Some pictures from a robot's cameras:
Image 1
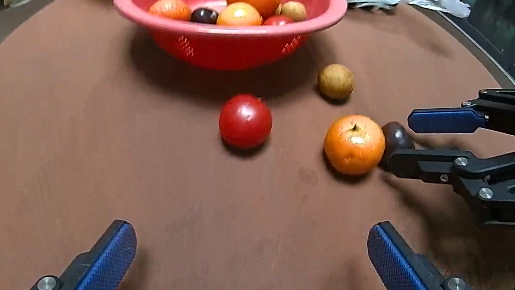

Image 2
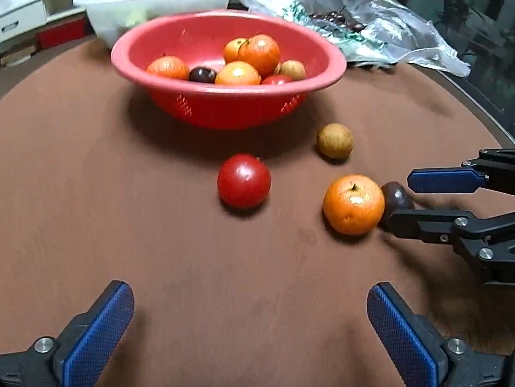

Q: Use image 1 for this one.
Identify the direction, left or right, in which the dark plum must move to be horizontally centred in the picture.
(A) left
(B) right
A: (A)
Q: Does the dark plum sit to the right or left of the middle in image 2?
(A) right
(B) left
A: (A)
